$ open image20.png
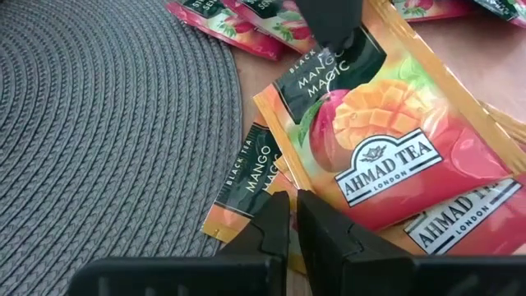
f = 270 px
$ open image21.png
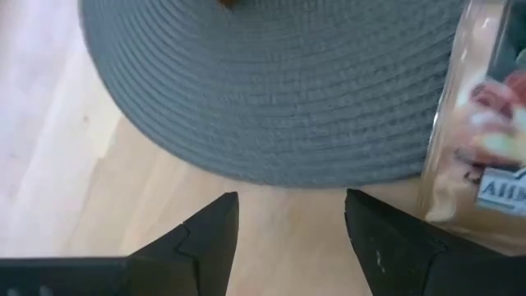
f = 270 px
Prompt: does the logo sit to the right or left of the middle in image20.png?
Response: right

